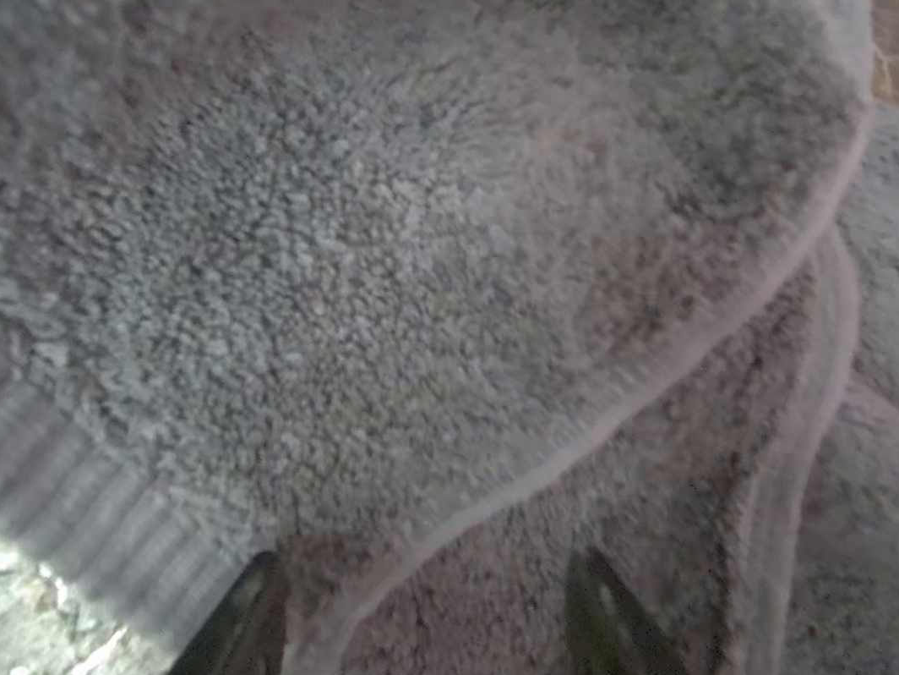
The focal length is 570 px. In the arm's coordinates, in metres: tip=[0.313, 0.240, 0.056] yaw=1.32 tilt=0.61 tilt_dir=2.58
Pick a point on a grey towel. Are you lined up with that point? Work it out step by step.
Grey towel: at (235, 167)
Going straight down, the gripper lands at: (404, 553)
Offset right in the image ≈ -0.032 m
Offset up in the image ≈ 0.066 m
Image right, in the arm's axes = (cos(yaw), sin(yaw)) = (cos(1.32), sin(1.32)) = (0.248, 0.969)
Image up, in the arm's axes = (-sin(yaw), cos(yaw)) = (-0.969, 0.248)
Move = offset right · image right + offset up · image up = -0.032 · (0.248, 0.969) + 0.066 · (-0.969, 0.248) = (-0.072, -0.015) m
Goal = tip + move = (0.313, 0.240) + (-0.072, -0.015) = (0.241, 0.225) m
Distance to move = √((-0.072)² + (-0.015)²) = 0.074 m
Lined up (within 0.02 m)? 0.074 ≥ 0.02, so no
